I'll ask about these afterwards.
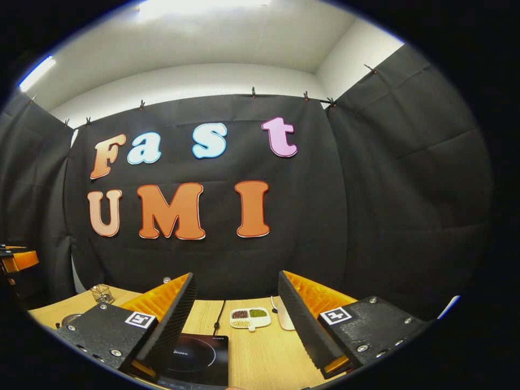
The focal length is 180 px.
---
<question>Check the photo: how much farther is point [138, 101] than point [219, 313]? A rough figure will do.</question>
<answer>~377 mm</answer>
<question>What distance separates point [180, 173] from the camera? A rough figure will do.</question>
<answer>~809 mm</answer>
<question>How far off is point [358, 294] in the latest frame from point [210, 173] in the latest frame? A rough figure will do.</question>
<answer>~1113 mm</answer>
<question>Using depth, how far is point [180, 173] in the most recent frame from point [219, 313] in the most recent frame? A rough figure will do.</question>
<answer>~779 mm</answer>
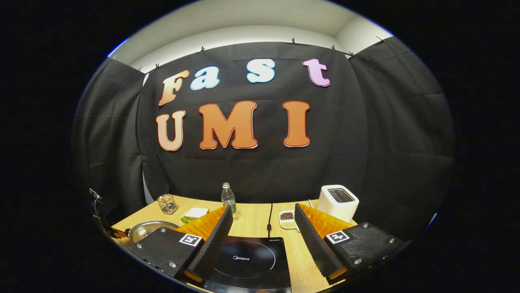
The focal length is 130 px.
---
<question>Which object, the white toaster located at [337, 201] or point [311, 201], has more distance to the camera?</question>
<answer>point [311, 201]</answer>
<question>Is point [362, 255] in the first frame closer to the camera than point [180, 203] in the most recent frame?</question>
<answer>no</answer>
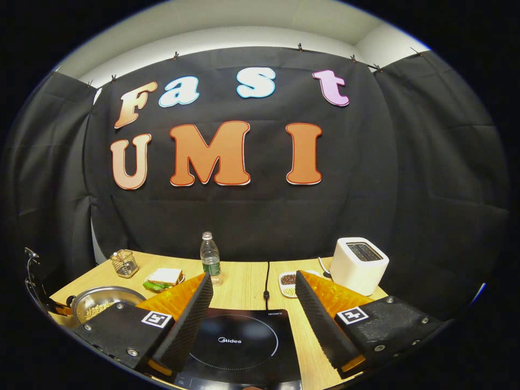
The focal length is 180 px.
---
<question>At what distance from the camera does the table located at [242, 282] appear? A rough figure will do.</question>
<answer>~536 mm</answer>
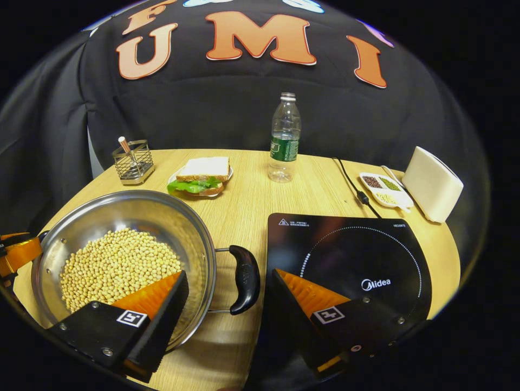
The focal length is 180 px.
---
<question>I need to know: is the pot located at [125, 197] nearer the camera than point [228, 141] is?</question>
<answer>yes</answer>
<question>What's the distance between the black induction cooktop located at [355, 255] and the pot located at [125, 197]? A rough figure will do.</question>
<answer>~334 mm</answer>
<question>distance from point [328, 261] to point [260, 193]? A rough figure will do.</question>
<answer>~225 mm</answer>
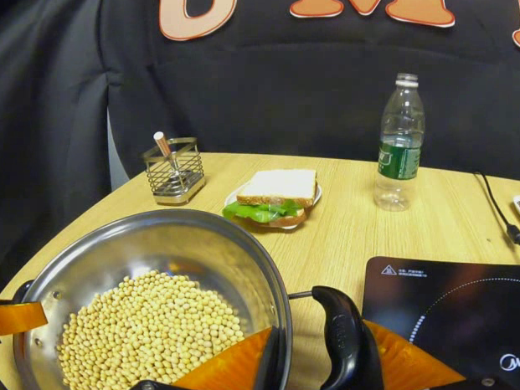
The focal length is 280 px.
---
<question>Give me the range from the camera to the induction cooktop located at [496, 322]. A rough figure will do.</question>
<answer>~124 mm</answer>
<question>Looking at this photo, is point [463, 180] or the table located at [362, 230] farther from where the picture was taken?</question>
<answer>point [463, 180]</answer>
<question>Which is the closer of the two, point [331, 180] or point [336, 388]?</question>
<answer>point [336, 388]</answer>
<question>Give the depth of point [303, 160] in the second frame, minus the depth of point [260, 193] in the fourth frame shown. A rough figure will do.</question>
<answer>360 mm</answer>
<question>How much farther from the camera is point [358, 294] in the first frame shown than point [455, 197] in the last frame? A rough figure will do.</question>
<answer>318 mm</answer>
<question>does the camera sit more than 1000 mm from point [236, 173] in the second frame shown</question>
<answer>no</answer>
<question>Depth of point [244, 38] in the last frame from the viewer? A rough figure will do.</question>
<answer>~526 mm</answer>
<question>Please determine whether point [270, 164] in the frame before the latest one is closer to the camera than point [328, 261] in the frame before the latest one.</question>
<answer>no</answer>
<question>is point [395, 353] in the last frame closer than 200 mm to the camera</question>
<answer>yes</answer>
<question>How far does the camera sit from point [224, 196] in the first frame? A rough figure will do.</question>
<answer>~826 mm</answer>
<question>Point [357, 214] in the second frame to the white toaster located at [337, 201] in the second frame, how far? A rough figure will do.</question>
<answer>~661 mm</answer>
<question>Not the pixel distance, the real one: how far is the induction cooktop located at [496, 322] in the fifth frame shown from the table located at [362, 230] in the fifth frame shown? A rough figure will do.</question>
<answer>~231 mm</answer>
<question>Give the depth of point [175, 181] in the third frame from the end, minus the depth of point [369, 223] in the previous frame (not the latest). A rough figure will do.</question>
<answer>463 mm</answer>
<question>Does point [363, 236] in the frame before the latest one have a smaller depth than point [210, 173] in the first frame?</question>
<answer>yes</answer>
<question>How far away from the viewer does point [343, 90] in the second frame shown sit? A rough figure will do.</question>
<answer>~687 mm</answer>
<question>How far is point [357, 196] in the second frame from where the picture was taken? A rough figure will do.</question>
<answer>~716 mm</answer>
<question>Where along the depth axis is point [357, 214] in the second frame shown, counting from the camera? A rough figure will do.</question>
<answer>~667 mm</answer>
